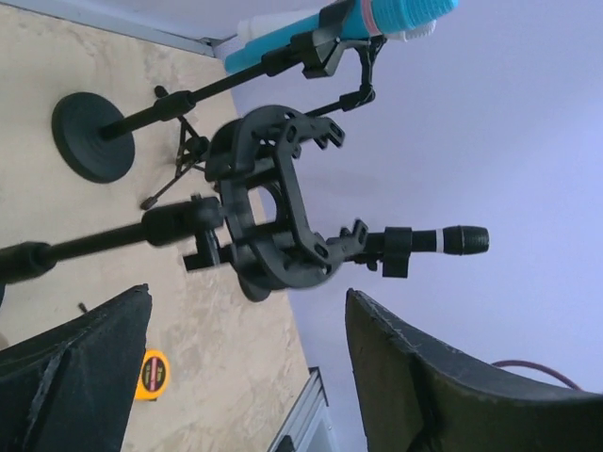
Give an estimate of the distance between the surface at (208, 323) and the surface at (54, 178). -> 307 mm
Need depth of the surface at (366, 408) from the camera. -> 117 mm
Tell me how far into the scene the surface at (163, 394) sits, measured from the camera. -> 497 mm
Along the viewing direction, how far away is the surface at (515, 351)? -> 765 mm
